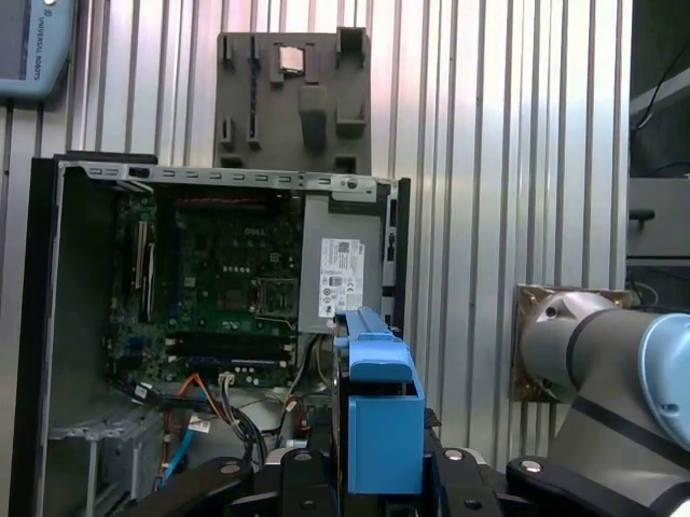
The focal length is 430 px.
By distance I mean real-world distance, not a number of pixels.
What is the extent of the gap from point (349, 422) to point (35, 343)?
40.5 centimetres

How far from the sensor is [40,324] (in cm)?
39.7

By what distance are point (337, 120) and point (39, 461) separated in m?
0.48

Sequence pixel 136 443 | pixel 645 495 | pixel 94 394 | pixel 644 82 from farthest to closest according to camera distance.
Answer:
pixel 644 82 > pixel 94 394 > pixel 136 443 > pixel 645 495

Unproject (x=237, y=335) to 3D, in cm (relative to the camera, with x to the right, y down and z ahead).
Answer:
(-13.5, 9.3, 55.2)

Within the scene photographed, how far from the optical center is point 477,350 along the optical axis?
586 mm

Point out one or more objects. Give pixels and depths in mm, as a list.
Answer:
- pendant [39, 43]: 537 mm
- case [43, 324]: 397 mm

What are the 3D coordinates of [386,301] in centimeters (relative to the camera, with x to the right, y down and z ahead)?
(4.2, 3.6, 41.4)

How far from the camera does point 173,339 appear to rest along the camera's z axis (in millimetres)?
540

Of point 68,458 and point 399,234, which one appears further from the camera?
point 68,458

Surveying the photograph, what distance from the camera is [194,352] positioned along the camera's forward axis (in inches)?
21.38

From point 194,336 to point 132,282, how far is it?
0.10 meters

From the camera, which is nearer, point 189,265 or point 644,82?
point 189,265

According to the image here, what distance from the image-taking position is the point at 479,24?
23.64 inches

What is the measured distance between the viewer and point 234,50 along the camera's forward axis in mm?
573

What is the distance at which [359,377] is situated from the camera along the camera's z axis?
0.387 feet

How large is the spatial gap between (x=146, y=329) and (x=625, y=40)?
2.554 feet

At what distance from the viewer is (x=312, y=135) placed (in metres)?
0.53
